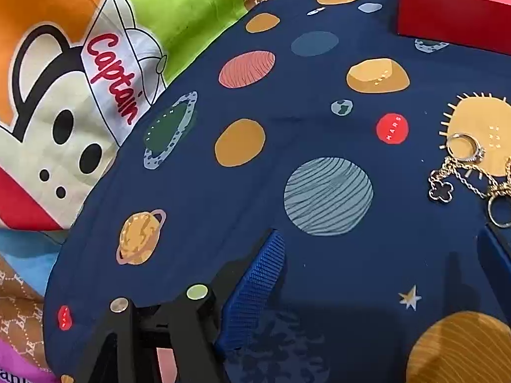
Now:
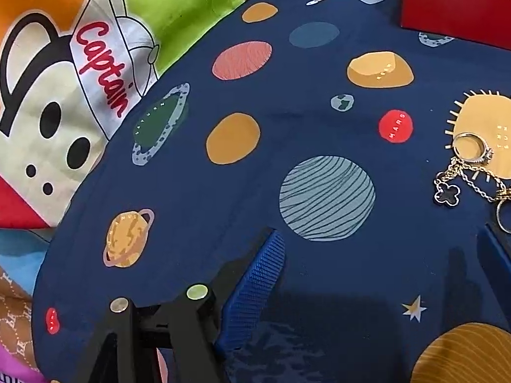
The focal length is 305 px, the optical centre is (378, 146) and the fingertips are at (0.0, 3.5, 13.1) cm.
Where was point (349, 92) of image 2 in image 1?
[348, 97]
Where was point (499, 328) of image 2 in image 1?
[492, 318]
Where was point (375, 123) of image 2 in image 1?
[373, 126]
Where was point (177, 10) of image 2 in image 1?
[183, 21]
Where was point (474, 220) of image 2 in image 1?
[468, 216]
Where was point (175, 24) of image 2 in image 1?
[181, 35]
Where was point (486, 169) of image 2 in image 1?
[478, 167]
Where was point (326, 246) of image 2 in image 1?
[327, 240]
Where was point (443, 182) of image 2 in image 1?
[437, 179]
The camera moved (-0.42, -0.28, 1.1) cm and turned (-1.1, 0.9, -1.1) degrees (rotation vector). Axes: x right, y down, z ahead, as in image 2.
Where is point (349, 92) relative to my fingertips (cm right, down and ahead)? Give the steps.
Same point in image 1: (348, 97)
Lens distortion: small
With the camera's turn undone = (348, 97) rotated by (1.1, -0.9, 1.1) degrees = (344, 90)
Shift in x = 344 - 349 = -5 px, too small to triangulate
Estimated depth ≈ 19.3 cm
Right of the camera = (x - centre x) * depth / focal length = (349 - 378) * 19.3 / 305 = -1.8 cm
Down from the camera = (y - centre y) * depth / focal length = (92 - 146) * 19.3 / 305 = -3.4 cm
From the fingertips = (right, down, depth) - fingertips = (-1.8, -3.4, 19.3) - (0.0, 3.5, 13.1) = (-1.8, -6.9, 6.2) cm
If I closed now, would that point be between the fingertips? no
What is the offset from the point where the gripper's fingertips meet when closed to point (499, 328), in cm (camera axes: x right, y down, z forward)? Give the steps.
Same point in image 1: (492, 318)
Lens distortion: too large to triangulate
Estimated depth ≈ 11.2 cm
Right of the camera ≈ 5.5 cm
Down from the camera ≈ 8.3 cm
From the fingertips = (right, down, depth) - fingertips = (5.5, 8.3, 11.2) - (0.0, 3.5, 13.1) = (5.5, 4.8, -1.9) cm
If I closed now, would that point be between the fingertips? no
